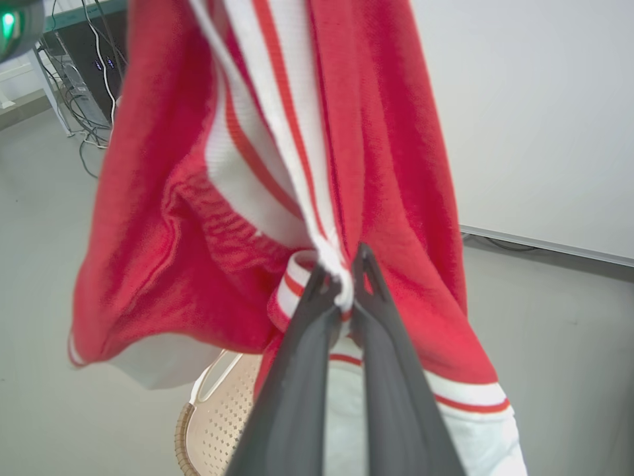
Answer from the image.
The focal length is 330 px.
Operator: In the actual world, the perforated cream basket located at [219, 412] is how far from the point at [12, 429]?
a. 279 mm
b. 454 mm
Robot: b
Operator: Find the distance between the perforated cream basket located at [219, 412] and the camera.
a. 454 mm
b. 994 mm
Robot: a
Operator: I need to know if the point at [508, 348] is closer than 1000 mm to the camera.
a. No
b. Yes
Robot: b
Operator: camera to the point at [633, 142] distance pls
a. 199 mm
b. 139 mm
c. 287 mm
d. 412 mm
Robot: d
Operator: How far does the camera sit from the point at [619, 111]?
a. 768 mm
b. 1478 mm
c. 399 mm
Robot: c
